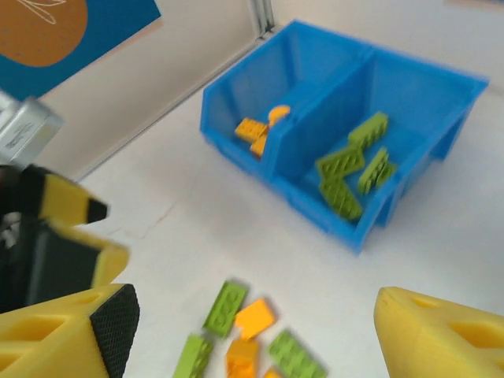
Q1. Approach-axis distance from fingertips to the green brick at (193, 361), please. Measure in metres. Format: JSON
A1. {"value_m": 0.147}

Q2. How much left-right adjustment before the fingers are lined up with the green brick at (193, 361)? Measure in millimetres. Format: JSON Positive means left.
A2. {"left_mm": 66}

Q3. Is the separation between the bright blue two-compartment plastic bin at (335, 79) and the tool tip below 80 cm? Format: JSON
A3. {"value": true}

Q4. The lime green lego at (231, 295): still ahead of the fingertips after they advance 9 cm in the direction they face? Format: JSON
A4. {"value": true}

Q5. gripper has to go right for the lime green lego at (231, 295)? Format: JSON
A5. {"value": false}

